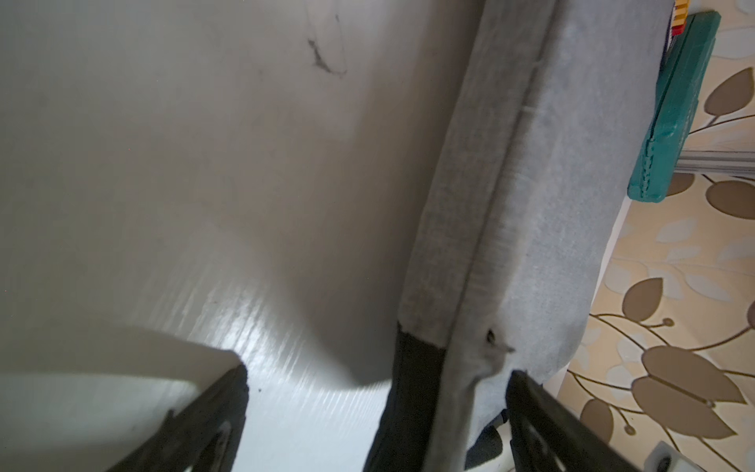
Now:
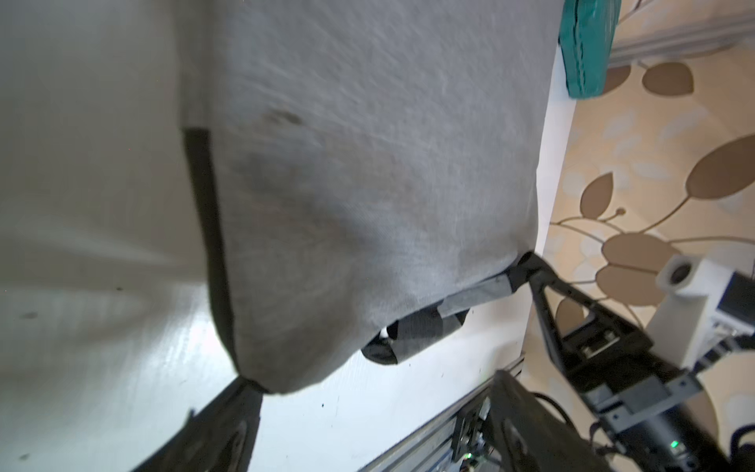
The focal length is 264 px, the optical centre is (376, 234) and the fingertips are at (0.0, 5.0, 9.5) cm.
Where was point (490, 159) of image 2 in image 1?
[572, 286]
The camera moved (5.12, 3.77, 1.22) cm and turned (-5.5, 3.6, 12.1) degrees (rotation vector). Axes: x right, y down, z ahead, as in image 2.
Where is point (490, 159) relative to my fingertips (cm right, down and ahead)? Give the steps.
Same point in image 1: (572, 286)
Lens distortion: small, but non-square pixels can throw off triangulation
Estimated depth ~ 17.7 cm
Right of the camera ~ 7.6 cm
Down from the camera ~ -4.7 cm
Offset = (right, down, depth) - fingertips = (7.6, -4.7, 17.7) - (0.0, 5.0, 9.5) = (7.6, -9.7, 8.2) cm
If I closed now, would that point be between the fingertips? no
